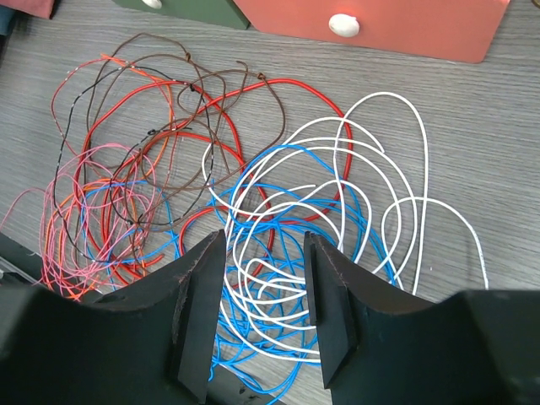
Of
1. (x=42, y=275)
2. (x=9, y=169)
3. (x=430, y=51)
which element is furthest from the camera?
(x=9, y=169)

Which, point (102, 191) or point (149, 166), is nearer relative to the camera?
point (149, 166)

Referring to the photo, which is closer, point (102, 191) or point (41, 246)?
point (102, 191)

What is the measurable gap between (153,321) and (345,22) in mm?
226

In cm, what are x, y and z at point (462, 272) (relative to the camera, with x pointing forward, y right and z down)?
(21.3, 12.5, 4.6)

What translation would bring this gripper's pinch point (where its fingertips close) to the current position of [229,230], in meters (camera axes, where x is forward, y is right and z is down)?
(0.111, -0.030, 0.005)

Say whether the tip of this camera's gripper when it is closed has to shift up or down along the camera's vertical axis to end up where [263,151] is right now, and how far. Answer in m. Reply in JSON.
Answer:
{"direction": "up", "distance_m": 0.059}

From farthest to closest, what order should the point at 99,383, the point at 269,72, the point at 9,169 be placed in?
the point at 9,169, the point at 269,72, the point at 99,383

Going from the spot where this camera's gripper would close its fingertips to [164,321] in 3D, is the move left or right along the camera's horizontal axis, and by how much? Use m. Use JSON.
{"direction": "left", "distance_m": 0.019}

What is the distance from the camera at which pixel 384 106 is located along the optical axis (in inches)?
9.62

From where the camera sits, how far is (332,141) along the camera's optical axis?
256 mm

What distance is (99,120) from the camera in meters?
0.359

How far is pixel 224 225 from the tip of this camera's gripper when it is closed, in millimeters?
140

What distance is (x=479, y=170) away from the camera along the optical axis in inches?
8.49

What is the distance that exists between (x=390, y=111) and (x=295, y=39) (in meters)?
0.105

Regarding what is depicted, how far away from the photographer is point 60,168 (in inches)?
15.01

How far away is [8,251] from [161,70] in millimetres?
300

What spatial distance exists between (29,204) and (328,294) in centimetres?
43.2

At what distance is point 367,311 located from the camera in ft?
0.205

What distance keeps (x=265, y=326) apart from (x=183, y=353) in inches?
6.91

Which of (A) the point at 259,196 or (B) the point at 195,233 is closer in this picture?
(A) the point at 259,196

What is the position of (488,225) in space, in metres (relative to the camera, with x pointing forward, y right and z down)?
(0.211, 0.140, 0.015)

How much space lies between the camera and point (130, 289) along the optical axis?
8.2 cm

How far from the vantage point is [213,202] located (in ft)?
0.945

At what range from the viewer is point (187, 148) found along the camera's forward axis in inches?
12.23

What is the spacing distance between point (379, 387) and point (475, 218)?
191 mm

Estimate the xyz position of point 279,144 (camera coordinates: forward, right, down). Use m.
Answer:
(0.274, 0.007, -0.048)
